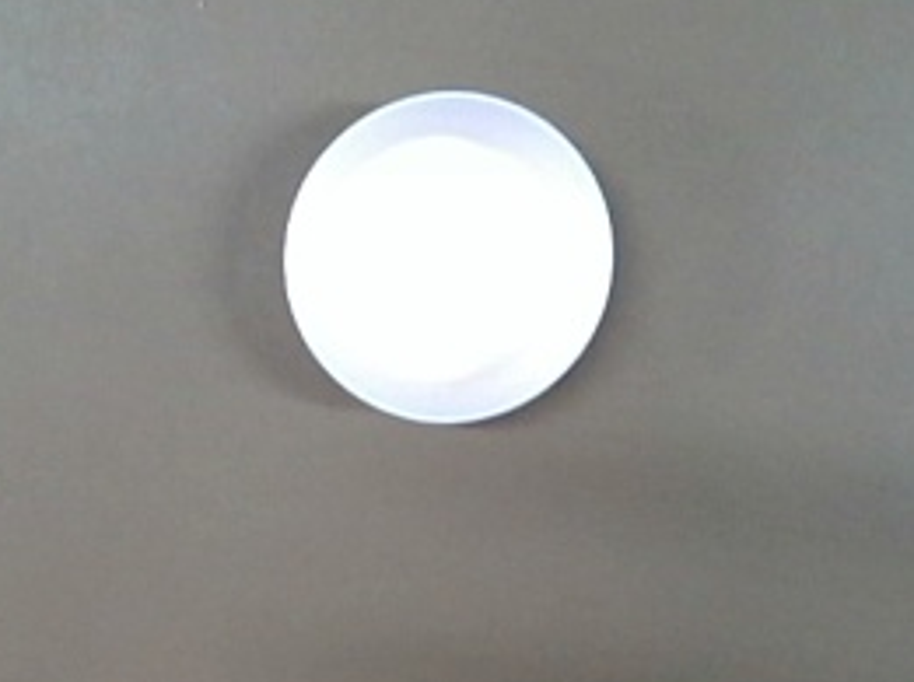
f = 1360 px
> Quick check: the white bowl seen at x=453, y=253 wider than 10 cm? Yes or no?
yes
